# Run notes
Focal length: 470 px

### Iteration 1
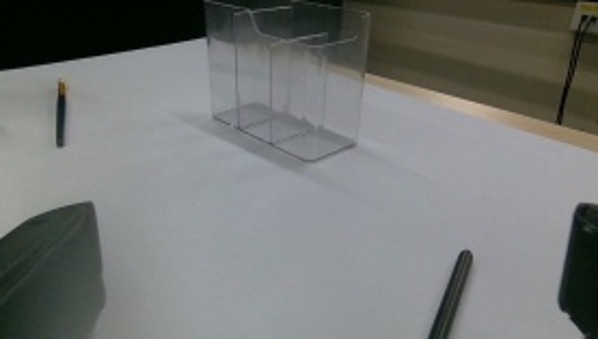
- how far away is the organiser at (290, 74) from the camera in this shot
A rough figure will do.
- The depth is 33 cm.
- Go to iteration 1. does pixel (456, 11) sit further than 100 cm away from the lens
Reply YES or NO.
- YES.
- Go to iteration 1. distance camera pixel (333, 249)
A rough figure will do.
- Its depth is about 25 cm.

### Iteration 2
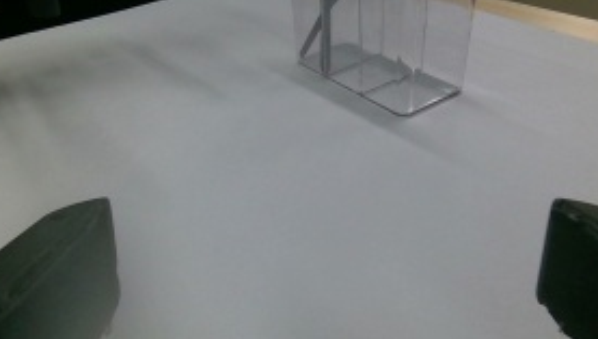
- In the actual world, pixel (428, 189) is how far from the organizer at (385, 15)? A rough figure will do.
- About 11 cm apart.
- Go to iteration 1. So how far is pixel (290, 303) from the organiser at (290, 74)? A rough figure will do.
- Roughly 17 cm in a straight line.
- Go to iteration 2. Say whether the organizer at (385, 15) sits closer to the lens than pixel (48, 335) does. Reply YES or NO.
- NO.
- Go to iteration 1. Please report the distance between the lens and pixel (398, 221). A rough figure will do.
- Estimated at 28 cm.
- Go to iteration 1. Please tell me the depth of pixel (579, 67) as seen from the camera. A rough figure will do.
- Estimated at 131 cm.
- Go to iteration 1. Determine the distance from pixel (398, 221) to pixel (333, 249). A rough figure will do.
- Best guess: 5 cm.
